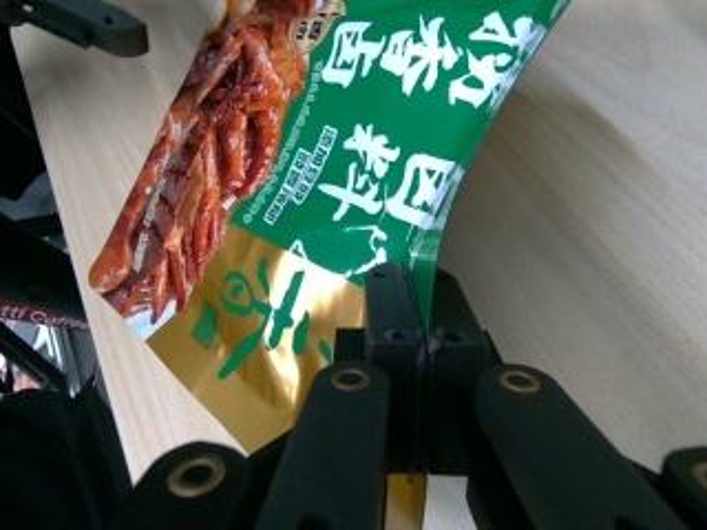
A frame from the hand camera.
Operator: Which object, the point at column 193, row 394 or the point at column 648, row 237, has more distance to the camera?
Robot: The point at column 193, row 394 is more distant.
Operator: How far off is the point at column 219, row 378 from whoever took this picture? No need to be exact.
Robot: I'd say 7 inches.
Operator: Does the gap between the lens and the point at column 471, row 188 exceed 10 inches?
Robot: No
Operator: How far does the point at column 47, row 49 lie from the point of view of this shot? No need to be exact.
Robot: The camera is 13 inches from the point at column 47, row 49.
